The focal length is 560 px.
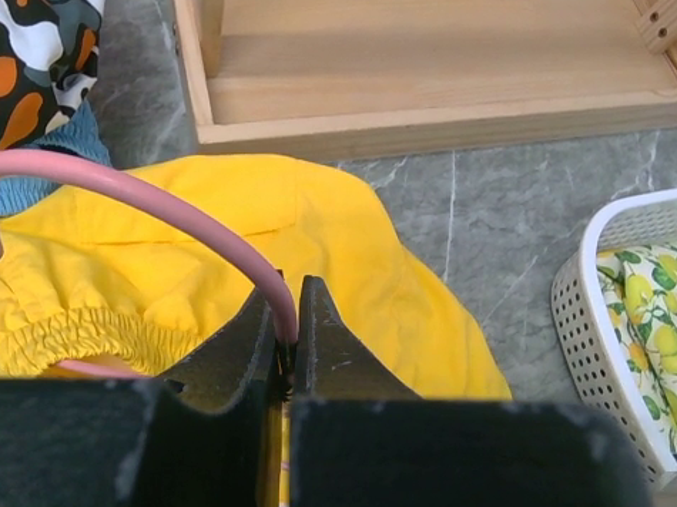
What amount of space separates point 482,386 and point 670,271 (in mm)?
242

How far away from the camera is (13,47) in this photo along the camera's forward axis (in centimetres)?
28.9

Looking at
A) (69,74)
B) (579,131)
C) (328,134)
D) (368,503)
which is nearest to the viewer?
(368,503)

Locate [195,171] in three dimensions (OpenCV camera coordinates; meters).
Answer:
(-0.087, -0.050, 0.337)

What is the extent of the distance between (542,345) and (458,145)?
191mm

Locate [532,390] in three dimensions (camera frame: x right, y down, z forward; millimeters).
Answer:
(154, 109, 455)

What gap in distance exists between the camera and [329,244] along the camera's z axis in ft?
1.119

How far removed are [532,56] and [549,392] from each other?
35.0cm

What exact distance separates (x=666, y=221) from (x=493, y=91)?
200 mm

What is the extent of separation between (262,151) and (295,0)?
197mm

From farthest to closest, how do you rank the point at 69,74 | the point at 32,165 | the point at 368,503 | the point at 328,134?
the point at 328,134 → the point at 69,74 → the point at 32,165 → the point at 368,503

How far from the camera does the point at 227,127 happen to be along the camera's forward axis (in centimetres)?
41.3

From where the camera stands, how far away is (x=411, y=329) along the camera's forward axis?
13.19 inches

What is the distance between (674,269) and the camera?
0.473 metres

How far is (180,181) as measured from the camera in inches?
13.16

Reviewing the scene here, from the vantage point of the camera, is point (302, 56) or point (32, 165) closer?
point (32, 165)

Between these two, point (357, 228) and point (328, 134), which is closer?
point (357, 228)

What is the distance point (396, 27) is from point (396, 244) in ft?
1.004

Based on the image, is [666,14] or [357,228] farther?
[666,14]

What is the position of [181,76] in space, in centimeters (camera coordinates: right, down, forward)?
(-13.1, -14.8, 45.4)

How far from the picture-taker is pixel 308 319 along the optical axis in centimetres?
10.9

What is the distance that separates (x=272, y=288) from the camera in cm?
11.1

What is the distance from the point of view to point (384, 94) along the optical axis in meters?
0.520
